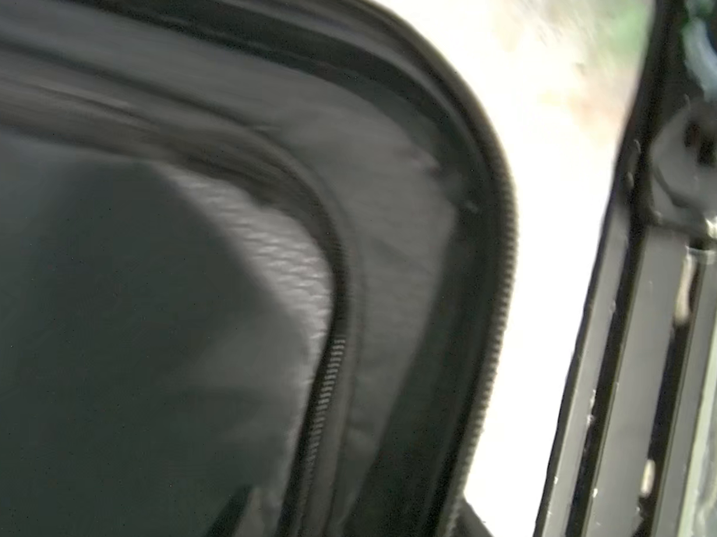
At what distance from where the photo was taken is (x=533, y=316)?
19.8 cm

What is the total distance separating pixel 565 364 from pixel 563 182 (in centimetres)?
8.7

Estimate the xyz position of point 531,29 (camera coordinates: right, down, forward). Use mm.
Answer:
(96, -124, 222)

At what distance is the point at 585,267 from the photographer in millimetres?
201

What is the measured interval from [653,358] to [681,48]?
0.153m

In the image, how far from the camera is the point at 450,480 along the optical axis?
94mm

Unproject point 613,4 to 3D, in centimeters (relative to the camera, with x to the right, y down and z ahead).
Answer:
(14.1, -13.8, 22.3)

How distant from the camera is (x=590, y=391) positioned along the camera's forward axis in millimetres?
191

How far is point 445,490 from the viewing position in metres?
0.097

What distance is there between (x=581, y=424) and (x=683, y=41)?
19.4 centimetres

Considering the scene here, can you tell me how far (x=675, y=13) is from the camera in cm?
21.9

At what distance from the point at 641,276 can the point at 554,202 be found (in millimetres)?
53

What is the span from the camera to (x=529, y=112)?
0.214 metres

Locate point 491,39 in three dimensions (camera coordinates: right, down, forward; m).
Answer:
(0.074, -0.119, 0.221)

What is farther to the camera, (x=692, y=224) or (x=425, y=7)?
(x=425, y=7)

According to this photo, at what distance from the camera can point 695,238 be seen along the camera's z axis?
0.196 metres

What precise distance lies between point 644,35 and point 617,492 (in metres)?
0.223

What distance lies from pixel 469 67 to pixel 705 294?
16.0cm

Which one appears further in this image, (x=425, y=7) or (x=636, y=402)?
(x=425, y=7)

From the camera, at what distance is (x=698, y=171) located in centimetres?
19.3
